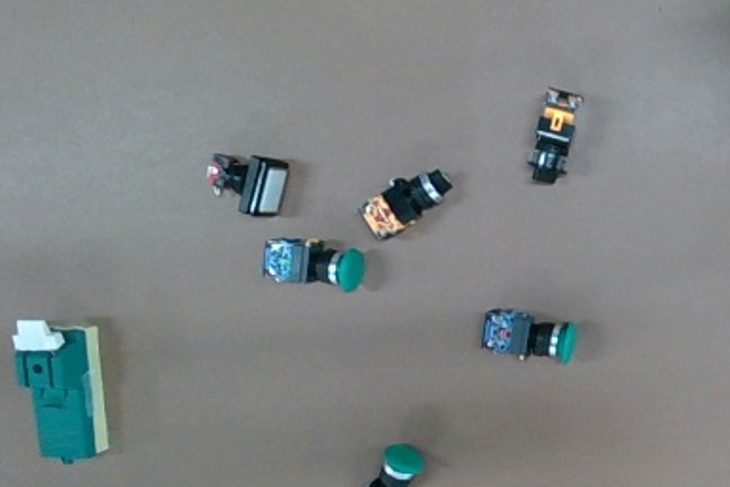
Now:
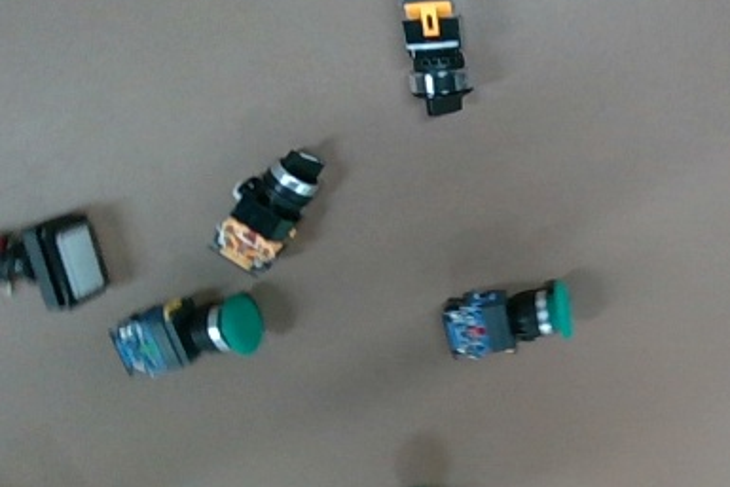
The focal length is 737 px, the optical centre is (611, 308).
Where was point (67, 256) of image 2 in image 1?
[267, 185]
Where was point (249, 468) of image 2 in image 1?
[299, 382]
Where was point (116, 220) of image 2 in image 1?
[305, 175]
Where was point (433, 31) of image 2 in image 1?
[556, 127]
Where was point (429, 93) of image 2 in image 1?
[539, 164]
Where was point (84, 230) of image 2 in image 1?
[284, 173]
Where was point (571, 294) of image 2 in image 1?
[578, 336]
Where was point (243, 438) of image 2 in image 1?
[307, 357]
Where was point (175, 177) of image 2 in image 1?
[356, 161]
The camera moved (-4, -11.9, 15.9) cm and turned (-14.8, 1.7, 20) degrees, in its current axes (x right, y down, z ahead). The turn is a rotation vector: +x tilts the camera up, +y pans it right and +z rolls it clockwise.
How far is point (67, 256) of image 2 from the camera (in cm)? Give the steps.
In image 1: (267, 185)
Lens distortion: too large to triangulate
Estimated depth: about 41.9 cm
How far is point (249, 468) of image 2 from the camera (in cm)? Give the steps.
In image 1: (299, 382)
Lens distortion: small
With the camera's turn undone = (299, 382) rotated by (14.8, -1.7, -20) degrees = (288, 301)
Shift in y = 301 - 468 = -167 px
Pixels from centre = 301 - 308 = -7 px
Depth = (focal length * move down - pixels from centre * move ahead) / shift = (737 * (-11.9) - (-7) * 15.9) / (-167) = (-8770.3 - (-111.3)) / (-167) = -8659 / (-167) = 51.9 cm
